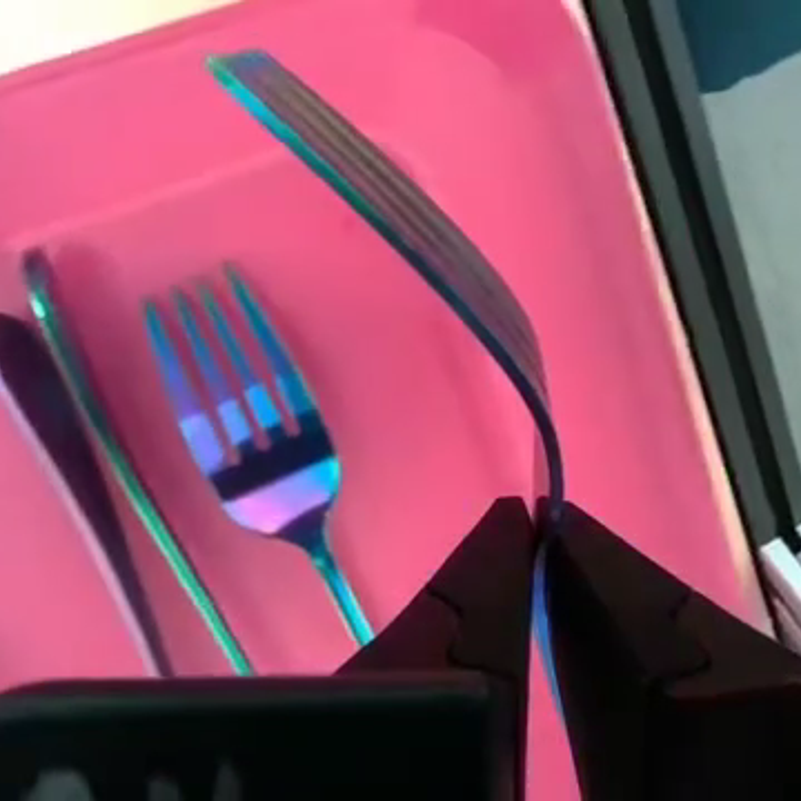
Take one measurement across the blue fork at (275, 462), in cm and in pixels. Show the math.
Real size ≈ 2.4 cm
Edge pixels: (217, 492), (328, 436)
Apparent size = √((328 − 217)² + (492 − 436)²) = 124 px
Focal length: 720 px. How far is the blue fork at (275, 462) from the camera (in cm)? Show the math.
Distance = focal length × real size / apparent size = 720 × 2.4 / 124 = 13.9 cm
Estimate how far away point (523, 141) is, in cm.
15.7
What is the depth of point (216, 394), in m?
0.141
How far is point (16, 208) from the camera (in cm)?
13.3
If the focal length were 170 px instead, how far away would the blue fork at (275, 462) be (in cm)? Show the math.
Distance = focal length × real size / apparent size = 170 × 2.4 / 124 = 3.3 cm
